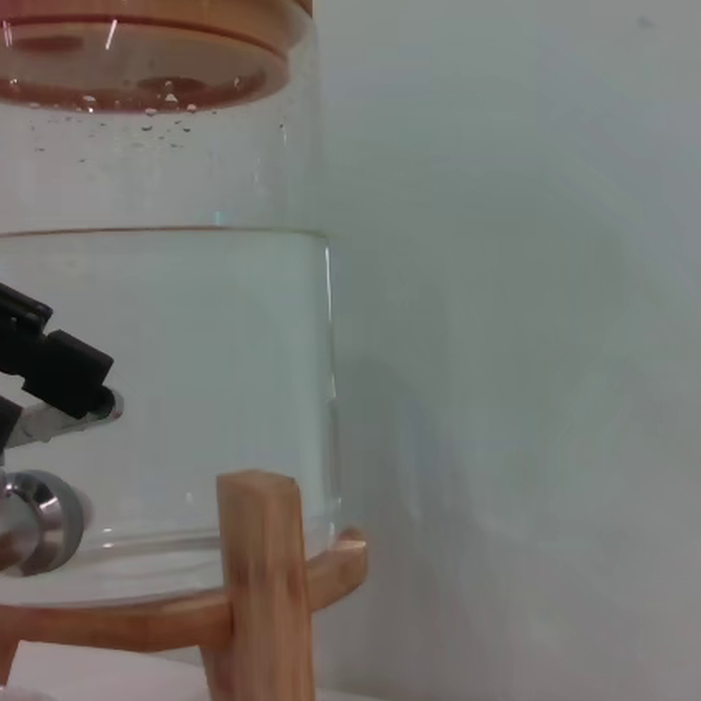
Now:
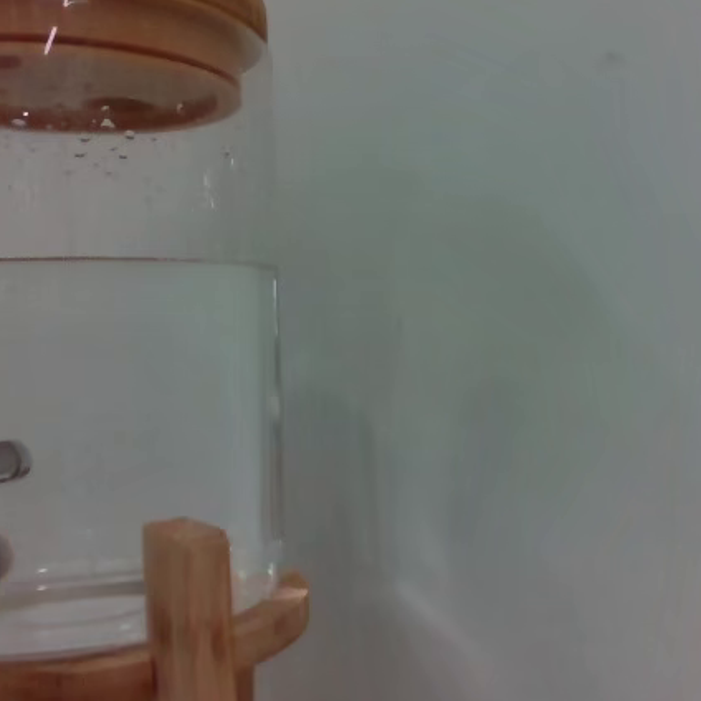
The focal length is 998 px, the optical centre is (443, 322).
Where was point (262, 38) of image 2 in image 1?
[307, 13]
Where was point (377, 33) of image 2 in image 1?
[413, 8]
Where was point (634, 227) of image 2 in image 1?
[670, 186]
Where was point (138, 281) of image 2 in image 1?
[202, 248]
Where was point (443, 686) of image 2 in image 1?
[496, 637]
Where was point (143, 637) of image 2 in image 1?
[218, 583]
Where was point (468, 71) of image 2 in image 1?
[504, 41]
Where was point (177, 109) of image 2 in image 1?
[234, 84]
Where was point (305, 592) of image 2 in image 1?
[363, 544]
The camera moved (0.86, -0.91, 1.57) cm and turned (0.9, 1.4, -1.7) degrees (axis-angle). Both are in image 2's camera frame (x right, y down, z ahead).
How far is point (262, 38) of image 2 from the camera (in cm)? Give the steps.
Same point in image 1: (307, 13)
Lens distortion: small
With the camera's turn undone = (307, 13) rotated by (-0.9, -1.4, 1.7) degrees = (292, 25)
Disparity in x = 292 − 262 = 30 px
Pixels from centre = 292 − 443 = -151 px
Depth = (focal length × move right − pixels from centre × move ahead) / disparity = (998 × 0.86 − (-151) × 1.57) / 30 = (858.28 − (-237.07)) / 30 = 1095.35 / 30 = 36.5 cm
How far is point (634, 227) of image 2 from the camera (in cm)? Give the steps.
Same point in image 1: (670, 186)
Lens distortion: small
With the camera's turn undone = (670, 186) rotated by (-0.9, -1.4, 1.7) degrees = (648, 209)
Disparity in y = 209 − 227 = -18 px
Pixels from centre = 209 − 322 = -113 px
Depth = (focal length × move down − pixels from centre × move ahead) / disparity = (998 × (-0.91) − (-113) × 1.57) / (-18) = (-908.18 − (-177.41)) / (-18) = -730.77 / (-18) = 40.6 cm
